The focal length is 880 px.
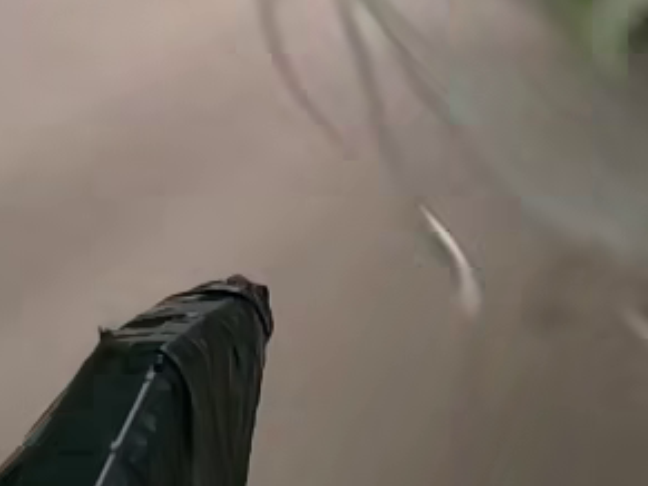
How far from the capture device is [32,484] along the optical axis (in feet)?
0.208

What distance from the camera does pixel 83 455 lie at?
6.5 cm

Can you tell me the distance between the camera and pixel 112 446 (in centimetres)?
6.5

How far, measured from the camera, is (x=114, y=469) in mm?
64

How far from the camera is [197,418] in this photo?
77mm

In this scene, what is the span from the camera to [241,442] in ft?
0.303

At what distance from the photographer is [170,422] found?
0.071 meters
